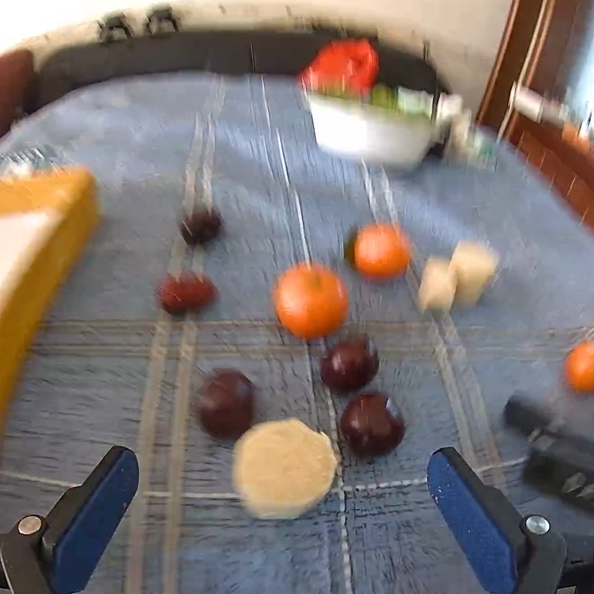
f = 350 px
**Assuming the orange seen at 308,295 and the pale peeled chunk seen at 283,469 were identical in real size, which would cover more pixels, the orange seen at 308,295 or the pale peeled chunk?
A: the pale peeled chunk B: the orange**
A

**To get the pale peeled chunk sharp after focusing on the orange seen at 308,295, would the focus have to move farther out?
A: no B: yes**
A

